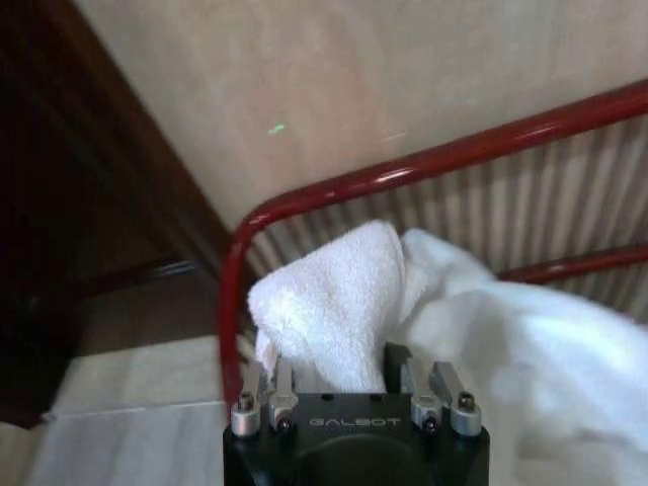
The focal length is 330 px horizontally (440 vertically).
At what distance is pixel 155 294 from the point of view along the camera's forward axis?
0.650m

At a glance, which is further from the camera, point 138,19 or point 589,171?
point 589,171

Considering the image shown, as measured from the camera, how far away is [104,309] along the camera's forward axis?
0.711 metres

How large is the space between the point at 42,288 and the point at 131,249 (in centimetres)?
28.7

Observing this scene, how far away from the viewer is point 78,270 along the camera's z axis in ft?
2.038

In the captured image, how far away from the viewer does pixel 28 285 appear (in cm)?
67.5

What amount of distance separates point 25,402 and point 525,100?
1.123m

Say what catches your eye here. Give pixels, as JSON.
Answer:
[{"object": "white towel", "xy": [335, 304]}]

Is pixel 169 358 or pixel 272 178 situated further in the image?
pixel 169 358

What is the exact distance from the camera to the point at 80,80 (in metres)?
0.218

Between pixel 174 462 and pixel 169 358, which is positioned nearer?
pixel 174 462

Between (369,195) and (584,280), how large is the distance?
0.233 metres

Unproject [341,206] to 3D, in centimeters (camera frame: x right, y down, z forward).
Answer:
(1.2, -2.8, 28.6)

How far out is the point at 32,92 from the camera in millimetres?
376

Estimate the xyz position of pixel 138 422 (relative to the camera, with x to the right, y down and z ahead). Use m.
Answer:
(-0.439, 0.302, 0.757)

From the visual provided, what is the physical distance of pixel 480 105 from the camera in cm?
22.6

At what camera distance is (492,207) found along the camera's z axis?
0.903 feet

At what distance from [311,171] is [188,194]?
0.371 feet
